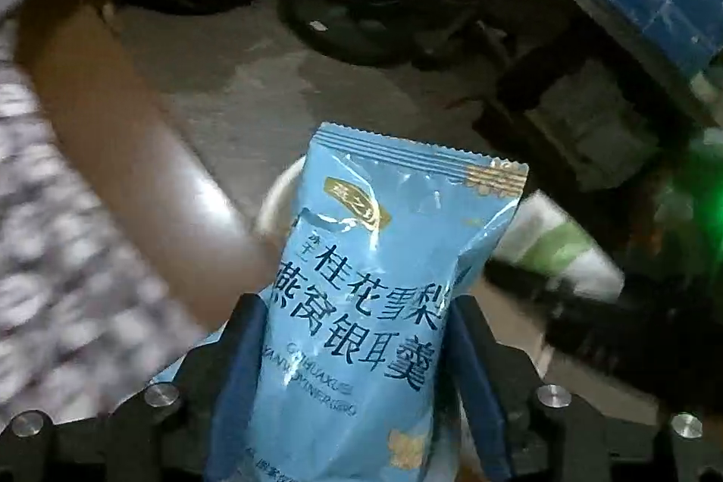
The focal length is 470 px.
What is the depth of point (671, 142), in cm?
80.3
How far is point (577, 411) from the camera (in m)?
0.070
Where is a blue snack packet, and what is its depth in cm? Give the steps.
Location: (399, 223)
Edge pixels: (267, 318), (435, 373)
Size in pixels = √((435 - 267)² + (373 - 318)²) = 177 px
Real size ≈ 4.4 cm
Distance from the camera = focal length × real size / size in pixels = 470 × 4.4 / 177 = 11.7 cm
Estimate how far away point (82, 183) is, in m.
0.210
